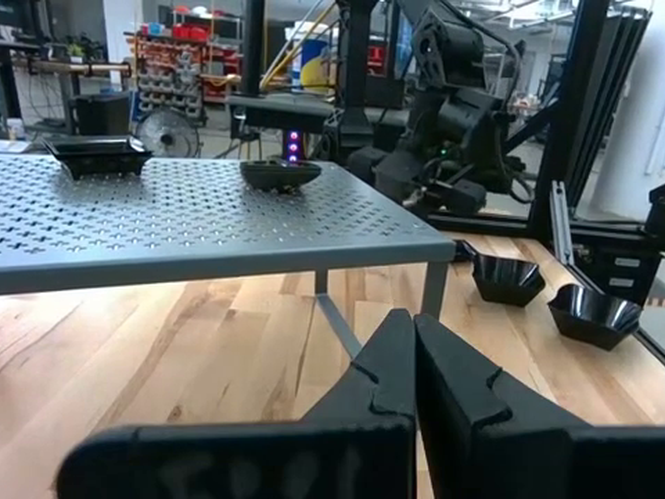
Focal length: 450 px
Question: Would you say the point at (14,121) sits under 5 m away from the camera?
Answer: yes

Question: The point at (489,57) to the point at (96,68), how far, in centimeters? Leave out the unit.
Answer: 335.6

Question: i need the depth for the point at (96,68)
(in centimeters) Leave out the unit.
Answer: 320.7

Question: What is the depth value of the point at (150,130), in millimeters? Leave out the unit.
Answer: 2917

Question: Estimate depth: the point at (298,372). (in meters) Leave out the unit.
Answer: 0.389

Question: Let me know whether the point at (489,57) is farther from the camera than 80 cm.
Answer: no

